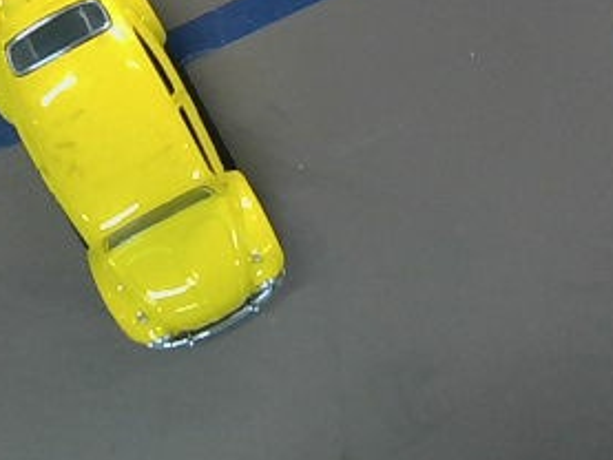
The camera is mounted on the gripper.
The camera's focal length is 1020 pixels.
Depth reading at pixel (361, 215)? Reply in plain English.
The estimated depth of pixel (361, 215) from the camera is 0.267m.
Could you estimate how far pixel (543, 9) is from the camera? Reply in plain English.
Seen from the camera, pixel (543, 9) lies at a depth of 0.262m.
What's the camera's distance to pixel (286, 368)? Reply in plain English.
Pixel (286, 368) appears at a camera distance of 0.273m.
